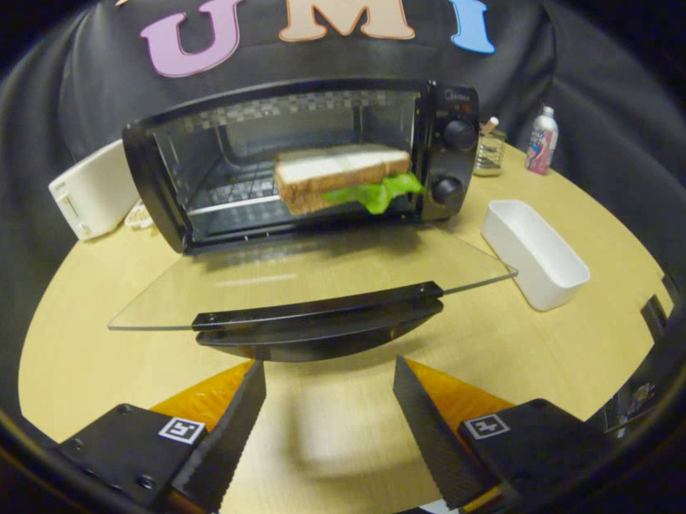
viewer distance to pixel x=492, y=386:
16.2 centimetres
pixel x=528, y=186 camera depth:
44.1 centimetres
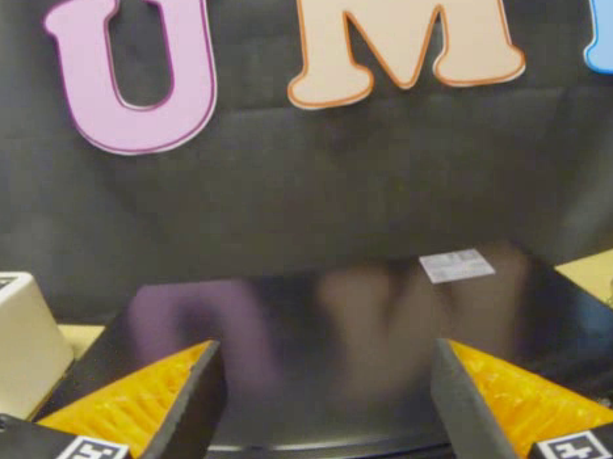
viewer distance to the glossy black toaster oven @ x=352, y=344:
23.7 centimetres
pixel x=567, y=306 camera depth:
22.2 centimetres
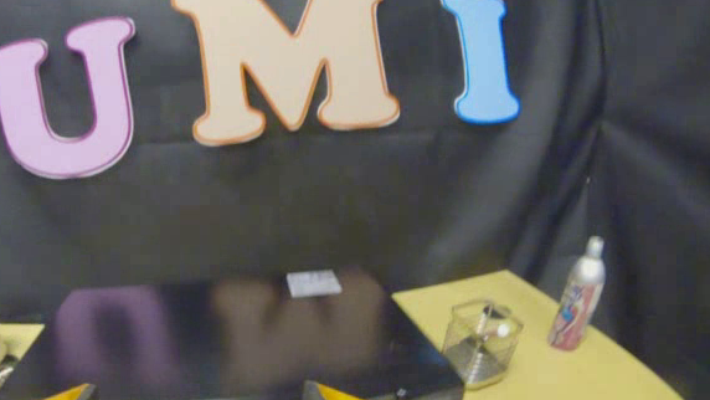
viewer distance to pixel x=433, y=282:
81.3 centimetres
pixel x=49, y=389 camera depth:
18.1 centimetres
